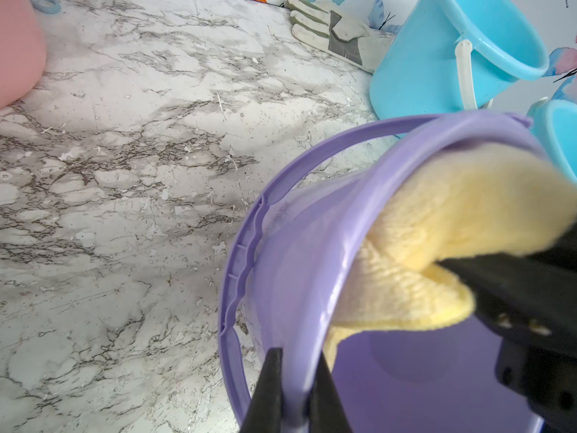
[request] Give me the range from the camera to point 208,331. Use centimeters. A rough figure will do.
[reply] 24
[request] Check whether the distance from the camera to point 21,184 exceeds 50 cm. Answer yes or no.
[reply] No
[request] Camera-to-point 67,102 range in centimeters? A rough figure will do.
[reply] 27
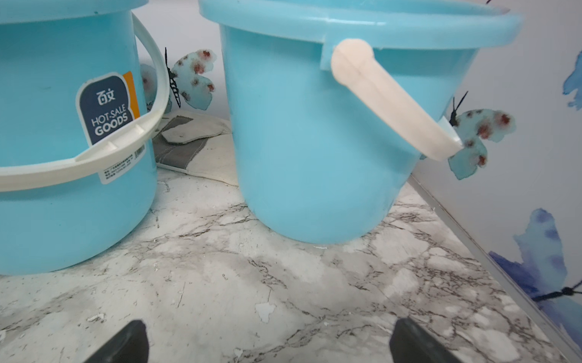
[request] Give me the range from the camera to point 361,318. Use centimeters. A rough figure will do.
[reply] 20
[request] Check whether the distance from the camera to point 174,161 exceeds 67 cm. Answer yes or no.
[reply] No
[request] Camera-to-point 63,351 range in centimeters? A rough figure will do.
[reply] 15
